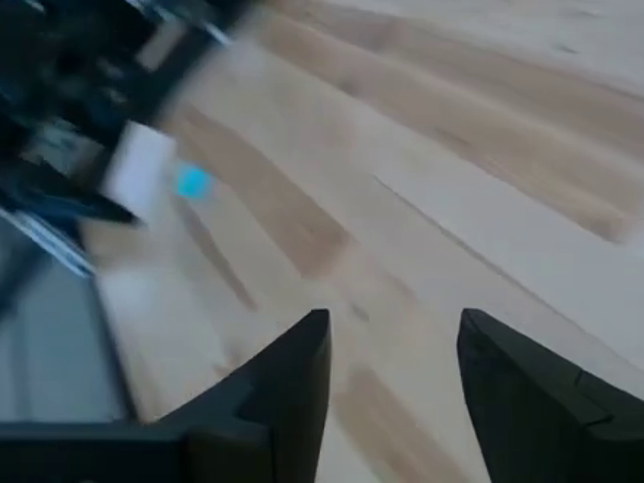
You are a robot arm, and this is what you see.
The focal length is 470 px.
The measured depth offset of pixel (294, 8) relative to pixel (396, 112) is 178 mm.
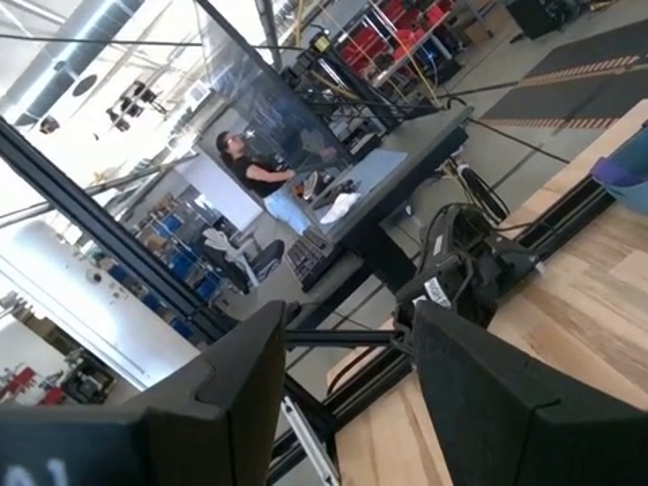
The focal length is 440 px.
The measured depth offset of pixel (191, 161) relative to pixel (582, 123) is 1543 mm.
